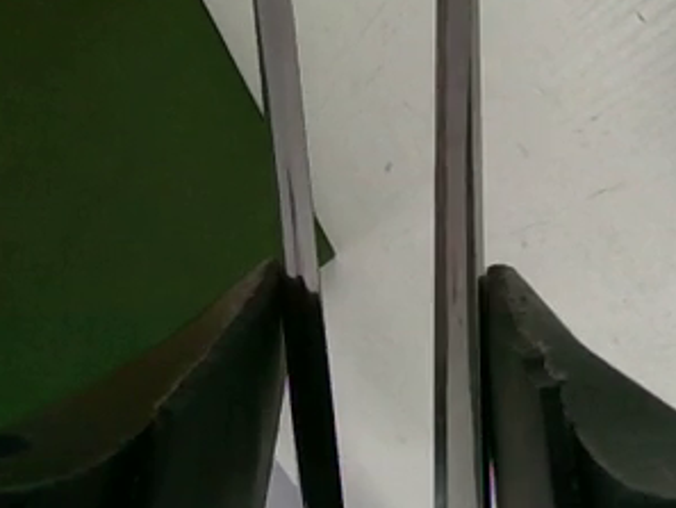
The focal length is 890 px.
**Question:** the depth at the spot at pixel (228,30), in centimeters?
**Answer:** 43.5 cm

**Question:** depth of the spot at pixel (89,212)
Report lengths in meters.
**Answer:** 0.420 m

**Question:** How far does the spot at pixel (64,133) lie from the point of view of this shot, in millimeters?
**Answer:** 410 mm

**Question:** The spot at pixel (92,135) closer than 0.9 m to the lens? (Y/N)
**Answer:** Y

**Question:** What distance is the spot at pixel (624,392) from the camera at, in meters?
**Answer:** 0.090 m

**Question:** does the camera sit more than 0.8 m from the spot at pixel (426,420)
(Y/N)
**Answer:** N

